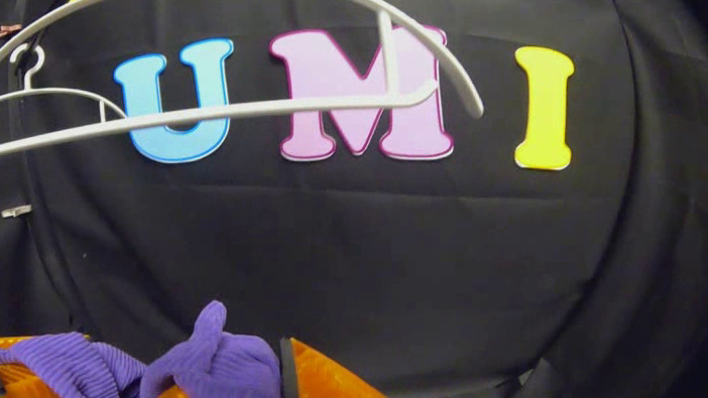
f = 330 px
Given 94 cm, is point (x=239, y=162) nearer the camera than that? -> Yes
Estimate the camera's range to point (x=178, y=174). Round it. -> 62 cm
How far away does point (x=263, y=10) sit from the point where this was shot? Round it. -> 55 cm
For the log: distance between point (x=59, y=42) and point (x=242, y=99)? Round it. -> 62 cm
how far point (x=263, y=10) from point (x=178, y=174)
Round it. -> 45 cm
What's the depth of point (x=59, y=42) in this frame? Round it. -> 49 cm
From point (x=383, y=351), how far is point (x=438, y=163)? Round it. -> 49 cm
